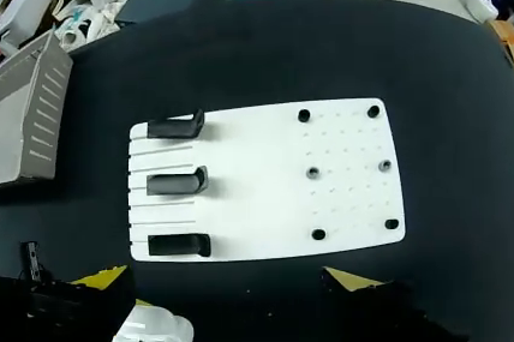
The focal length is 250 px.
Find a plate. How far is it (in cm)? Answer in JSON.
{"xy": [258, 142], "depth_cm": 25.7}
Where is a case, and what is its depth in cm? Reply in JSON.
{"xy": [153, 335], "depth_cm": 11.5}
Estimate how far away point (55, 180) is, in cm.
31.3
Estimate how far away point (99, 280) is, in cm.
8.6
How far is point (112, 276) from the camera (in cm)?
9.1
